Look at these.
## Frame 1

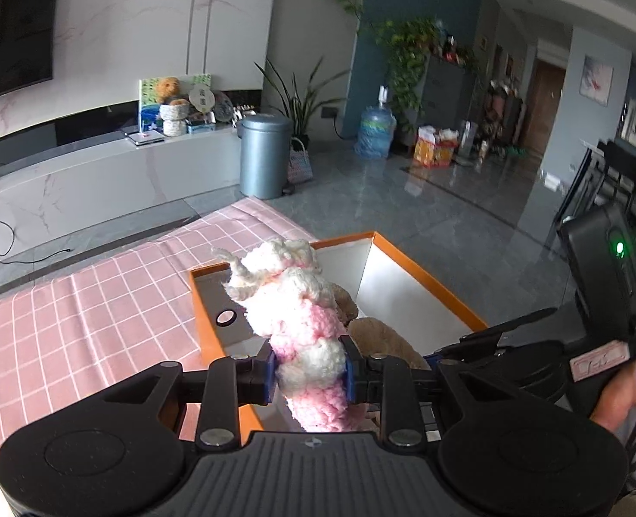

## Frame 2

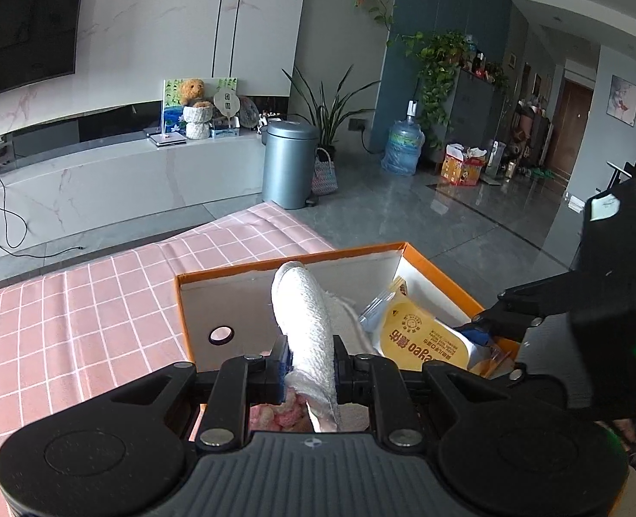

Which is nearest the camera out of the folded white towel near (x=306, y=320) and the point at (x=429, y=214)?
the folded white towel near (x=306, y=320)
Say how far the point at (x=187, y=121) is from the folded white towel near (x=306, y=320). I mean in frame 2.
~151.9 centimeters
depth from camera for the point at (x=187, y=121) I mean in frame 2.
~134.0 centimeters
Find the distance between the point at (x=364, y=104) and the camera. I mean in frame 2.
~209.4 centimeters
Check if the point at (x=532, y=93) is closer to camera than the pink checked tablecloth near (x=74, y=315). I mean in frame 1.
no
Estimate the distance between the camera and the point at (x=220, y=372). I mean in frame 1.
~8.5 centimeters
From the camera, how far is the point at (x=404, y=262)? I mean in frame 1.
~34.2 centimeters
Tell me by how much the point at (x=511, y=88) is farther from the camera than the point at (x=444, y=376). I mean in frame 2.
~294.0 centimeters
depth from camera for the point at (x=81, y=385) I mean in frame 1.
~24.8 centimeters
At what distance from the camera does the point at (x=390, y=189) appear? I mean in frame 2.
~202.1 centimeters
